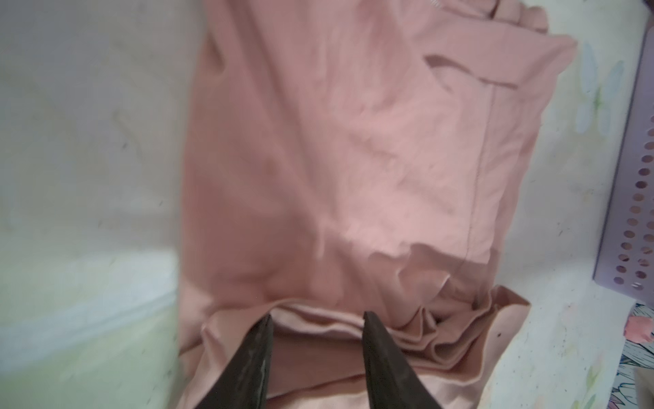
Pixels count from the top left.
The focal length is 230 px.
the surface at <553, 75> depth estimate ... 192 millimeters
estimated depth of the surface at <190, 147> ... 106 millimeters
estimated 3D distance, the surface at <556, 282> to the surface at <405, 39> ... 340 millimeters
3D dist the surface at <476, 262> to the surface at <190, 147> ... 204 millimeters
